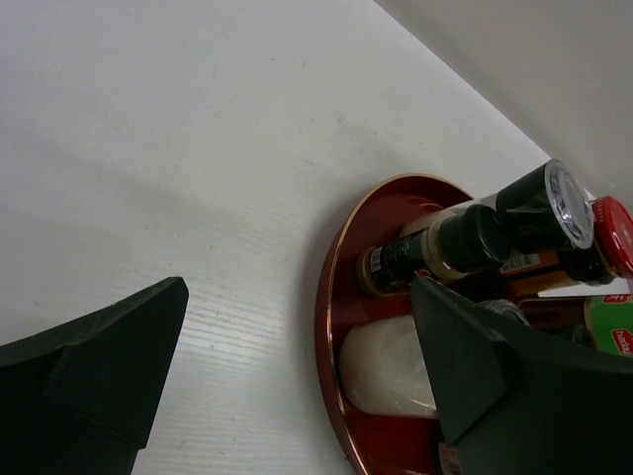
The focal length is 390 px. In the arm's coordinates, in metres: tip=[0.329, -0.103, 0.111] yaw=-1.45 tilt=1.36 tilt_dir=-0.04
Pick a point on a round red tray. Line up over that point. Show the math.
Round red tray: at (381, 445)
Going straight down, the gripper lands at: (201, 328)
Error right in the image ≈ 0.136 m
Error up in the image ≈ -0.066 m
Image right, in the arm's axes = (cos(yaw), sin(yaw)) = (cos(-1.45), sin(-1.45)) = (0.121, -0.993)
Image up, in the arm's axes = (-sin(yaw), cos(yaw)) = (0.993, 0.121)
Move = error right · image right + error up · image up = 0.136 · (0.121, -0.993) + (-0.066) · (0.993, 0.121) = (-0.049, -0.143) m
New position = tip + move = (0.329, -0.103) + (-0.049, -0.143) = (0.280, -0.246) m
Length of the move = √((-0.049)² + (-0.143)²) = 0.151 m
Lined up already (within 0.02 m)? 0.151 ≥ 0.02, so no
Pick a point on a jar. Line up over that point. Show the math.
Jar: at (462, 244)
Going straight down, the gripper lands at: (201, 328)
Error right in the image ≈ 0.114 m
Error up in the image ≈ 0.046 m
Image right, in the arm's axes = (cos(yaw), sin(yaw)) = (cos(-1.45), sin(-1.45)) = (0.121, -0.993)
Image up, in the arm's axes = (-sin(yaw), cos(yaw)) = (0.993, 0.121)
Move = error right · image right + error up · image up = 0.114 · (0.121, -0.993) + 0.046 · (0.993, 0.121) = (0.059, -0.108) m
New position = tip + move = (0.329, -0.103) + (0.059, -0.108) = (0.388, -0.211) m
Length of the move = √(0.059² + (-0.108)²) = 0.123 m
Lined up already (within 0.02 m)? 0.123 ≥ 0.02, so no
